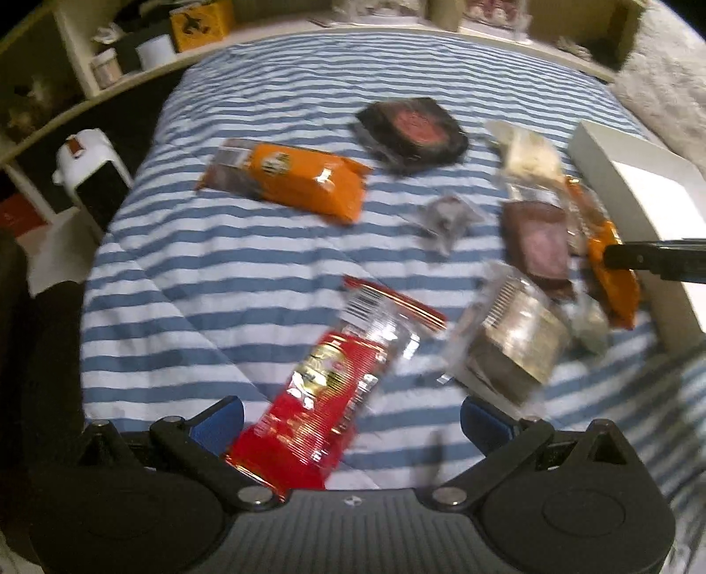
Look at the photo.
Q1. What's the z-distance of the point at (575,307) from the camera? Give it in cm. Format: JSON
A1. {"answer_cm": 18.2}

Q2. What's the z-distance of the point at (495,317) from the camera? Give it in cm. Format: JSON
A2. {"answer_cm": 16.9}

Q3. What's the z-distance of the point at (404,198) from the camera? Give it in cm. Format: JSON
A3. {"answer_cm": 23.5}

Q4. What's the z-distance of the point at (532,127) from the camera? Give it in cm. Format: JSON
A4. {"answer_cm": 30.4}

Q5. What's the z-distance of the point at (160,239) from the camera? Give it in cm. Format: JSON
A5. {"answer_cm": 19.9}

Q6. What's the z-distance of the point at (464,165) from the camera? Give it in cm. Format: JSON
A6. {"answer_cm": 25.8}

